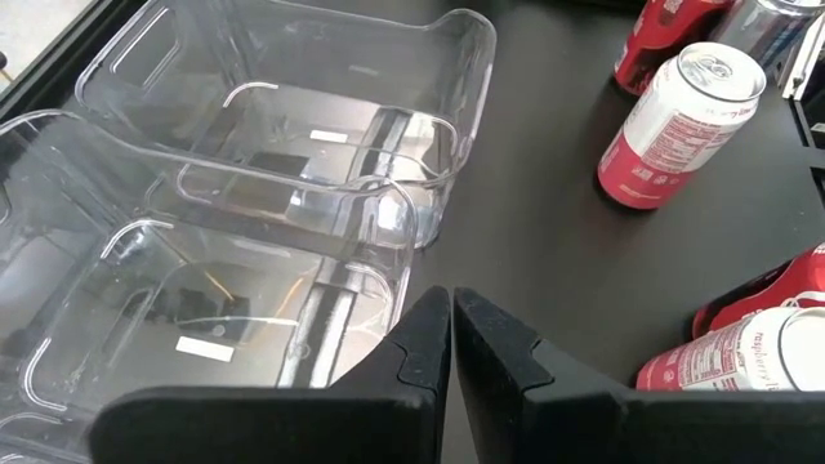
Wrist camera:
Does the red cola can at (677, 21) appear somewhere other than left of the photo's centre?
Yes

Which side of the raspberry can at (698, 103) do I put my fingers on to slide it farther from the gripper, right or left, in the camera view?
Left

Which side of the gripper, left or right, faces toward the pinkish can at (761, 355) in the camera image?
Right

If the gripper visits the raspberry can at (698, 103) and then comes home, is the outward part of the trip rightward as seen from the wrist camera?
Yes

